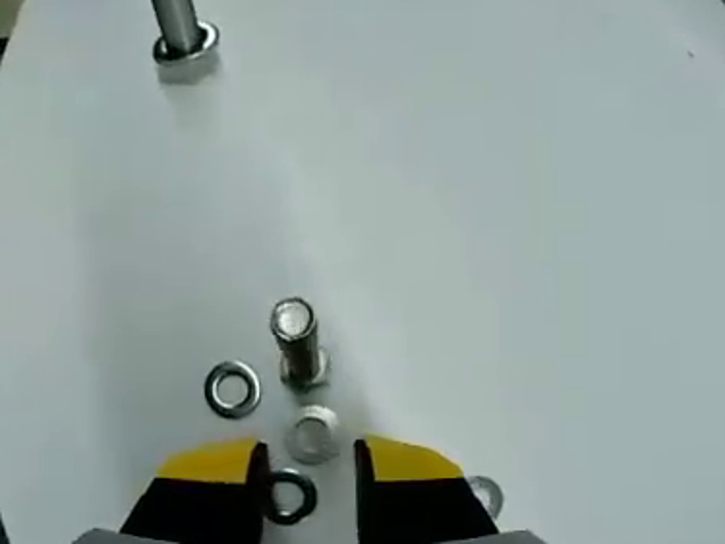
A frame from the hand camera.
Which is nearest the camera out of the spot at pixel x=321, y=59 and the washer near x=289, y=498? the washer near x=289, y=498
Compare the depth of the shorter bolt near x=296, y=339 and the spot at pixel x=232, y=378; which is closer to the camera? the shorter bolt near x=296, y=339
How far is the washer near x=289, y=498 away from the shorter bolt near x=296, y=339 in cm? 7.5cm
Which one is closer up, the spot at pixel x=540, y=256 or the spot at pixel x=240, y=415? the spot at pixel x=240, y=415
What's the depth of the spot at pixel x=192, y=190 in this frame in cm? 16.3cm
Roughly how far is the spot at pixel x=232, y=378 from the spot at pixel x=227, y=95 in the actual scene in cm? 14.0cm
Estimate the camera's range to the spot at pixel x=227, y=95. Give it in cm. 18.7cm
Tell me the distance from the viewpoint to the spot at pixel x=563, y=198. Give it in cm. 18.1cm
